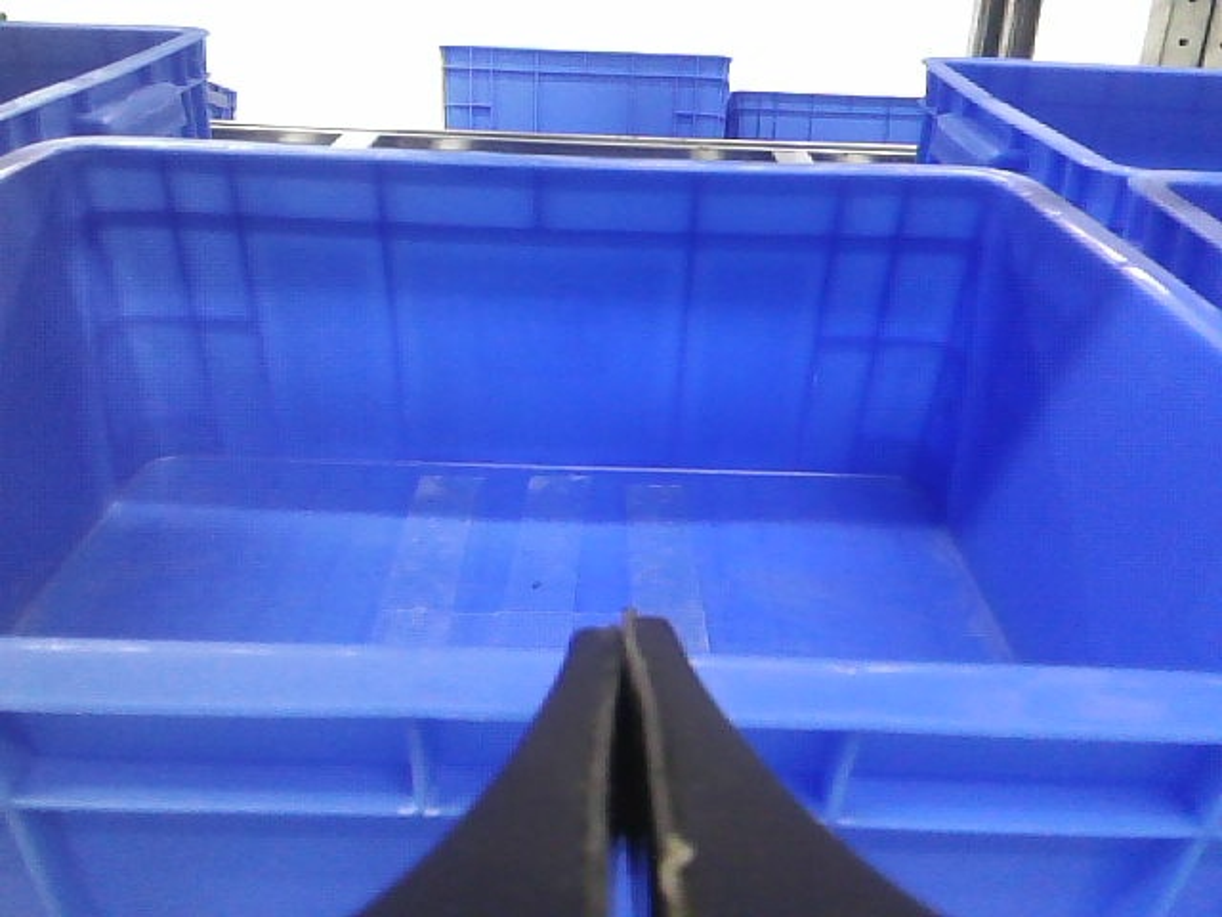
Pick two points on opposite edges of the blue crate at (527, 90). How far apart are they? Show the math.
True span ≈ 33.8 cm
Edges: (446, 87), (726, 98)
Span in the image = √((726 - 446)² + (98 - 87)²) = 280 px
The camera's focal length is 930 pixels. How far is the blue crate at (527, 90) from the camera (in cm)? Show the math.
Depth = focal length × true span / span in the image = 930 × 33.8 / 280 = 112.3 cm
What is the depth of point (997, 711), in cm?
17.2
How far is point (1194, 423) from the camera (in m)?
0.273
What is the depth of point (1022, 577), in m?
0.360
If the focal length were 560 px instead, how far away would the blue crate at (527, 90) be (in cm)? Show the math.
Depth = focal length × true span / span in the image = 560 × 33.8 / 280 = 67.6 cm
